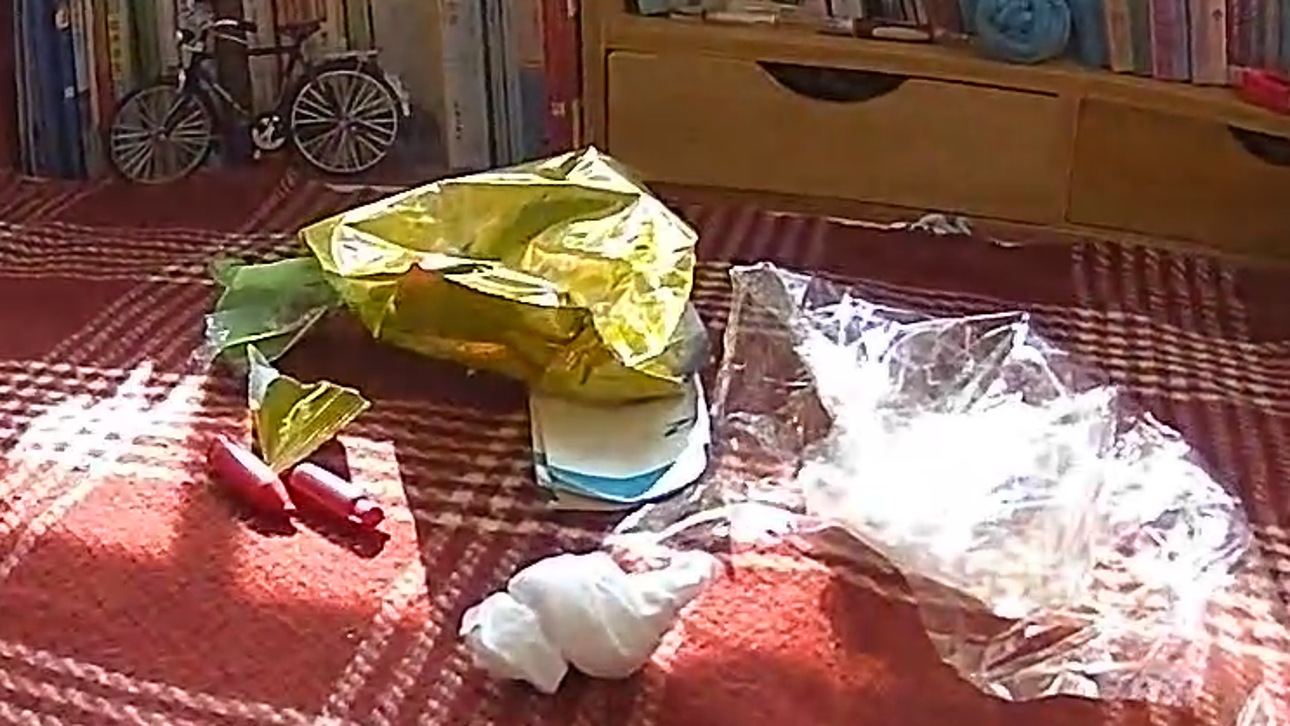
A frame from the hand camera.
Jaw opening for the gold wrapper at 426,280 in inches? Number only.

4.7

